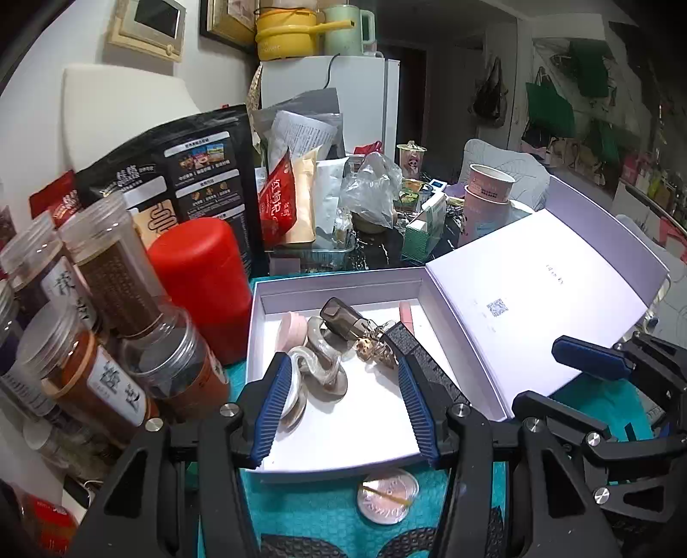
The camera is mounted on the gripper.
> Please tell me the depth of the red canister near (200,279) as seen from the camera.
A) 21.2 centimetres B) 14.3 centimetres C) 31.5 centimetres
A) 21.2 centimetres
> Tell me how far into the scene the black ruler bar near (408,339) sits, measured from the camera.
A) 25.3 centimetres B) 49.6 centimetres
A) 25.3 centimetres
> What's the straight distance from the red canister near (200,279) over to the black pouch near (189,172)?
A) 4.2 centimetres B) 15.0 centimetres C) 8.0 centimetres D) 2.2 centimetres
B) 15.0 centimetres
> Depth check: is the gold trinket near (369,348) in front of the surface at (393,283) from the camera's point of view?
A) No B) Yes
B) Yes
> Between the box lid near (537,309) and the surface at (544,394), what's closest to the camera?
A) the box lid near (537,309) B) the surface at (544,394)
B) the surface at (544,394)
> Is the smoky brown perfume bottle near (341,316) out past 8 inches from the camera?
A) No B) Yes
B) Yes
